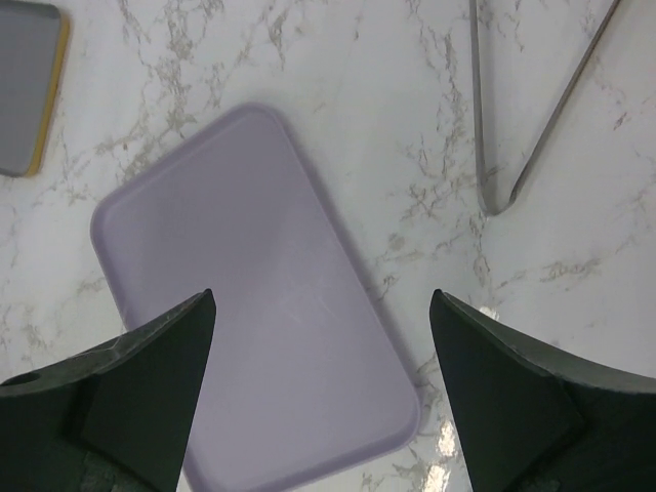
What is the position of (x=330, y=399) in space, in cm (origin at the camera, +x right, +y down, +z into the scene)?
(0.4, 12.3, 32.4)

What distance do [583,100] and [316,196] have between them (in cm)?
20.5

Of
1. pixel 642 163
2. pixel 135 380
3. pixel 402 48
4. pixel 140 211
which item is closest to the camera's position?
pixel 135 380

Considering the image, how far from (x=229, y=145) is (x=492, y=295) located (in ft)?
0.827

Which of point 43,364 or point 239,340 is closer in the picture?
point 239,340

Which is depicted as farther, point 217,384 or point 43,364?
point 43,364

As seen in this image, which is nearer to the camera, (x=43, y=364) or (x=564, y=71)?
(x=564, y=71)

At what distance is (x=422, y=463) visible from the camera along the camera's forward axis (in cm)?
30.5

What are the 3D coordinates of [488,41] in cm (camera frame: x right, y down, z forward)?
(12.2, -15.4, 29.8)

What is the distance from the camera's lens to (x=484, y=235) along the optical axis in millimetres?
296

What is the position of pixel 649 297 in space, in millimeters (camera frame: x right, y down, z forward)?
(216, 34, 265)

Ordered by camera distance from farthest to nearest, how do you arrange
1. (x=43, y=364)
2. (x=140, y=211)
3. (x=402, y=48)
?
(x=43, y=364)
(x=140, y=211)
(x=402, y=48)

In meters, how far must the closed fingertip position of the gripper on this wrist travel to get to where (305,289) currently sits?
0.185

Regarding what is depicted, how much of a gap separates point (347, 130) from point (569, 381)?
286mm

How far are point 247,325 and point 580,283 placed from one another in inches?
10.21

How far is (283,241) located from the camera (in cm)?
33.9

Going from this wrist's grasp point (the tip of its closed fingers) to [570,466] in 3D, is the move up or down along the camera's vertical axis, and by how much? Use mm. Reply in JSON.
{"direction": "down", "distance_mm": 17}

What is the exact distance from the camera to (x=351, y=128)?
0.328 m

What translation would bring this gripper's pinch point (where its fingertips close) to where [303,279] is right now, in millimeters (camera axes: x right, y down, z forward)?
(-17, 6, 184)

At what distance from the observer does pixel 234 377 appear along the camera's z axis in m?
0.350

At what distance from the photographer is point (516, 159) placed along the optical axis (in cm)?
29.1

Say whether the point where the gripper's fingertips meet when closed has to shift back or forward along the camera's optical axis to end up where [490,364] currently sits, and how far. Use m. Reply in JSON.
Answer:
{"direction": "back", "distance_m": 0.052}

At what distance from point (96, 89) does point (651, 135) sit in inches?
18.98

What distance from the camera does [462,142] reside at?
30.2 centimetres

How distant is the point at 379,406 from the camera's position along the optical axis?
1.024 feet

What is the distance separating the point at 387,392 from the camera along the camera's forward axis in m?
0.310

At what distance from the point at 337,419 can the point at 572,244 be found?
0.220 metres
